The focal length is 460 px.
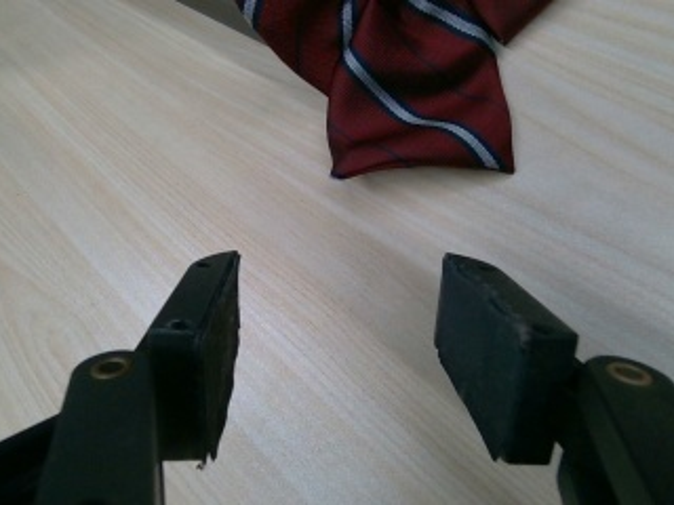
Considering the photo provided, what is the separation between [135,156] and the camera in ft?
0.661

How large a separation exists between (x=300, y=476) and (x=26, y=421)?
0.407 feet

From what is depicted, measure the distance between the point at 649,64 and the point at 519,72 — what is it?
37 millimetres

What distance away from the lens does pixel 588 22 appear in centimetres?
16.2

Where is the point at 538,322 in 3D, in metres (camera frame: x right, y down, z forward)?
(0.031, 0.011, 0.073)

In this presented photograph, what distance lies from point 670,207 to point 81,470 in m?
0.162

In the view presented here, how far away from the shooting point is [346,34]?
0.156 metres

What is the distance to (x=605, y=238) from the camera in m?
0.145

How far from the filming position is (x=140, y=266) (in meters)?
0.186

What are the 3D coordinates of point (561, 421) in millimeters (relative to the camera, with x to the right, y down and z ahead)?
(35, 27, 76)

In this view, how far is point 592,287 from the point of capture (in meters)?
0.142

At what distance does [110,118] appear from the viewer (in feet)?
0.695

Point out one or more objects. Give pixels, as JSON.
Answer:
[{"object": "red striped tie", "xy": [407, 74]}]

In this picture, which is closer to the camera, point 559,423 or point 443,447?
point 559,423

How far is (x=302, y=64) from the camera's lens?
0.158m

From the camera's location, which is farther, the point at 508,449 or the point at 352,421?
the point at 352,421

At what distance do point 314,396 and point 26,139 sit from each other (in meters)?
0.202
